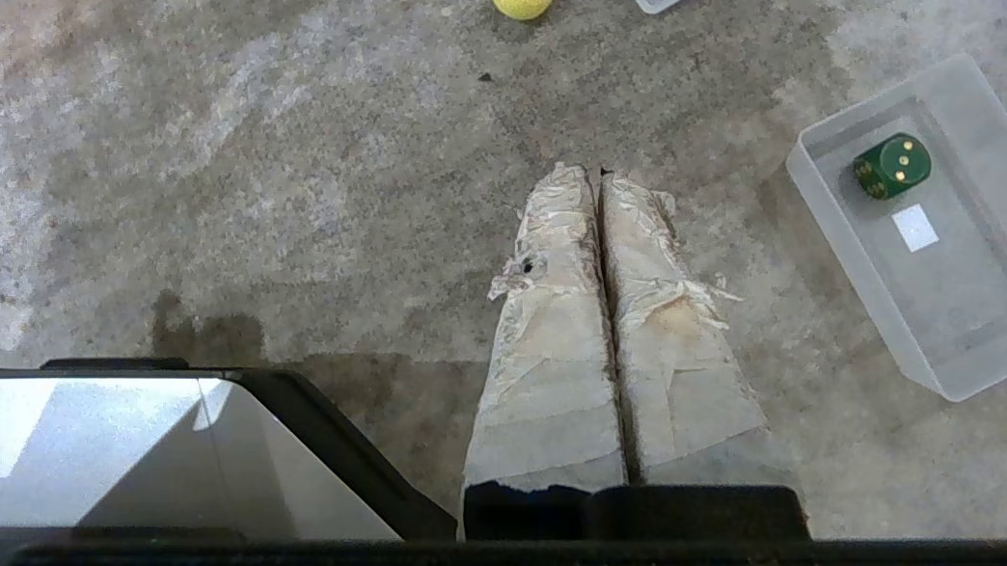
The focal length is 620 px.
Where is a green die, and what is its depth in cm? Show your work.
Pixel: (891, 168)
Edge pixels: (880, 143), (906, 190)
Apparent size = sqrt((906 - 880)**2 + (190 - 143)**2) = 54 px
Physical size ~ 4.9 cm
Depth = focal length * physical size / apparent size = 620 * 4.9 / 54 = 56.3 cm
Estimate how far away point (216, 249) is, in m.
0.657
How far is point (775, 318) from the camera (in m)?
0.610
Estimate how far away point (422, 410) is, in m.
0.621
